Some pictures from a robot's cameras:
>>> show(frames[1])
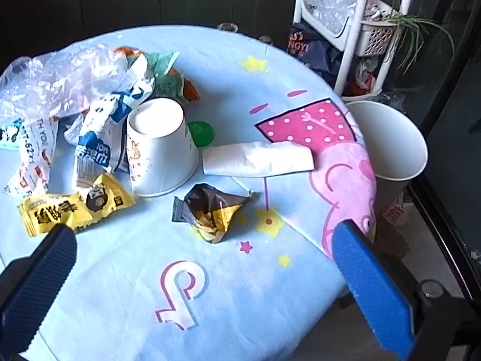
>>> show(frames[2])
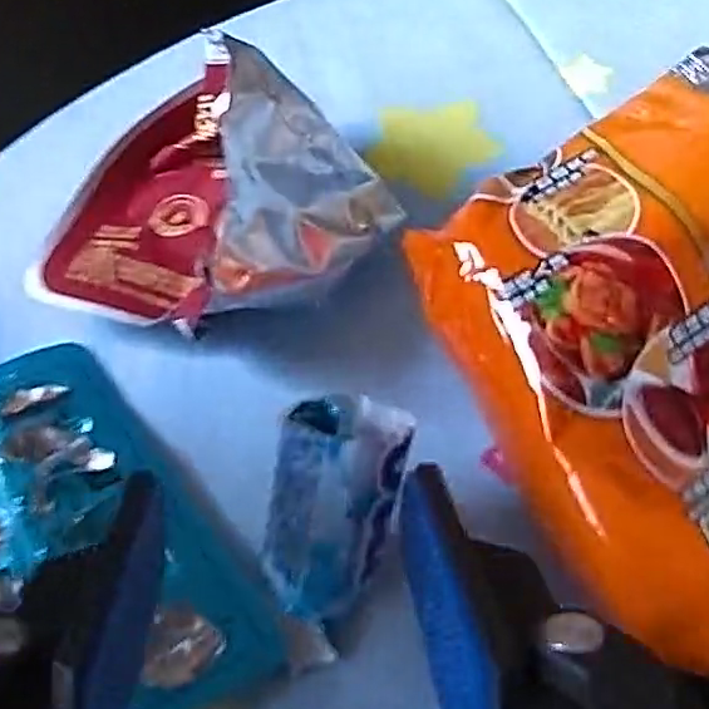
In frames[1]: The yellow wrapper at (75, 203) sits 27 centimeters from the camera.
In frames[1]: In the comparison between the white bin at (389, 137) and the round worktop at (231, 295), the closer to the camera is the round worktop.
